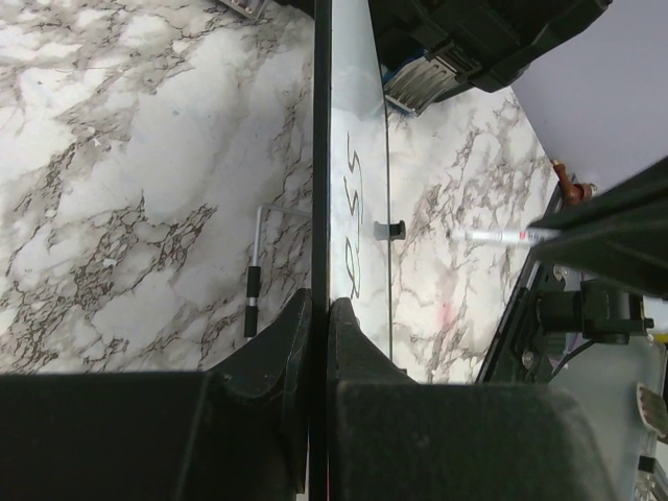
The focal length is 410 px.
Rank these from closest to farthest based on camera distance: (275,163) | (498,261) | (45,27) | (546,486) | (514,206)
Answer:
(546,486) → (45,27) → (275,163) → (498,261) → (514,206)

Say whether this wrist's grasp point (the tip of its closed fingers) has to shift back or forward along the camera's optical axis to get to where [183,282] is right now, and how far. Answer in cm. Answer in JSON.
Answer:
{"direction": "forward", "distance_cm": 16.6}

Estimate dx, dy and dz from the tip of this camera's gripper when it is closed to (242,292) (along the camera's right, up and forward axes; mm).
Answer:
(-73, -13, 195)

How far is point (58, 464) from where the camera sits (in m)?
0.030

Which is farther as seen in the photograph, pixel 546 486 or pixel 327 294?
pixel 327 294

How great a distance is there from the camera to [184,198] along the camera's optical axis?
1.062ft

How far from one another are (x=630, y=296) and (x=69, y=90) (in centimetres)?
64.2

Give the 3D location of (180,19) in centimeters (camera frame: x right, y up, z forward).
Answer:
(-13.2, 19.8, 34.0)

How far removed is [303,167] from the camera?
0.398m

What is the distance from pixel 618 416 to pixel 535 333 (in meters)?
0.360

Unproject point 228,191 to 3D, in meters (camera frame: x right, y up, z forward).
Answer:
(-0.092, 0.054, 0.347)

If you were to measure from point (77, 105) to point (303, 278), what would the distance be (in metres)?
0.219

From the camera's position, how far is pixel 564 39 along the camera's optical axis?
404 mm

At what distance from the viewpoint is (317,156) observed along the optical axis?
139 mm

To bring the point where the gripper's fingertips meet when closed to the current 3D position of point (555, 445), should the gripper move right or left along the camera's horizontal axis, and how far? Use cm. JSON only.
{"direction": "right", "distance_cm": 2.3}

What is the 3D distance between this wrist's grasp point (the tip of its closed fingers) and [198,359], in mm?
203

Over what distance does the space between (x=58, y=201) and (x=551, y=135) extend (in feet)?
2.523

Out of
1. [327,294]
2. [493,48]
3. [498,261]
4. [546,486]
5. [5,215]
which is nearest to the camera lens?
[546,486]

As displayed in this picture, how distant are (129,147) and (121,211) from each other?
0.162ft

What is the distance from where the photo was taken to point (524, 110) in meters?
0.734

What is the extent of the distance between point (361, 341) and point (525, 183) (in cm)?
66.7

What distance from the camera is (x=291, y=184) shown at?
38.7 cm

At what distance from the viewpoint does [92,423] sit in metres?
0.032

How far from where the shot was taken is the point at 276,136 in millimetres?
383

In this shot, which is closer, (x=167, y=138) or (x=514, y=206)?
(x=167, y=138)

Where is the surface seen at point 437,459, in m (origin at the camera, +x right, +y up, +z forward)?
(0.008, -0.015, 0.030)

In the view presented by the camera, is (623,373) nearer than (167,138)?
No
